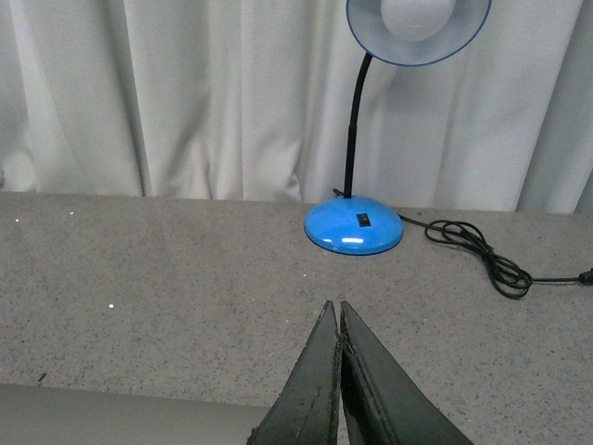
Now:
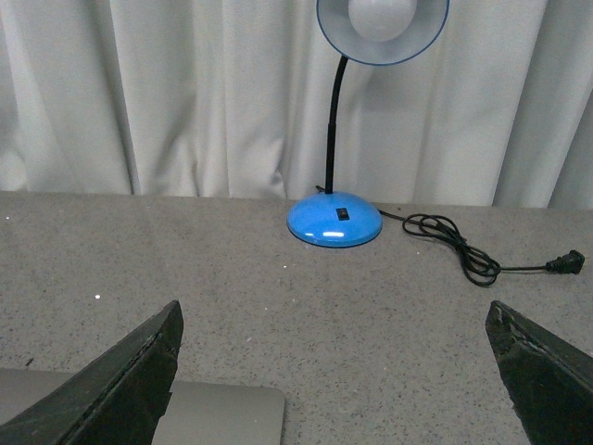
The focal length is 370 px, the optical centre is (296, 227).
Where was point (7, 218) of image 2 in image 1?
[17, 220]
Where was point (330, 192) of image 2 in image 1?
[349, 196]
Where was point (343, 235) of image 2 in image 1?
[363, 241]
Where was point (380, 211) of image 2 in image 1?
[401, 217]
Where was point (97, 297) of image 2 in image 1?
[111, 306]
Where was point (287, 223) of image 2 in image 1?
[305, 229]
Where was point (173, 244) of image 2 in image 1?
[187, 249]
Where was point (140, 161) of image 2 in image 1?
[152, 163]
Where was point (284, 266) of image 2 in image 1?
[304, 275]
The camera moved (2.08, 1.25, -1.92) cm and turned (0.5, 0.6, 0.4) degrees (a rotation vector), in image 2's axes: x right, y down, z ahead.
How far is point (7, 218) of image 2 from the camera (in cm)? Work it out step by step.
Match in image 1: (17, 220)
Lens distortion: small
With the camera's turn undone = (17, 220) rotated by (-0.5, -0.6, -0.4) degrees = (11, 225)
Shift in y = 225 - 218 = 7 px, too small to triangulate
Depth by eye ~ 61.1 cm
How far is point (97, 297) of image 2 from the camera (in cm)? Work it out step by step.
Match in image 1: (111, 306)
Lens distortion: small
With the camera's turn undone = (111, 306) rotated by (-0.5, -0.6, -0.4) degrees = (106, 311)
Shift in y = 311 - 297 = 14 px
Pixels from centre = 311 - 227 = 84 px
Depth = (focal length * move down - pixels from centre * move ahead) / shift = (370 * 1.25 - 84 * (-1.92)) / 14 = (462.5 - (-161.28)) / 14 = 623.78 / 14 = 44.6 cm
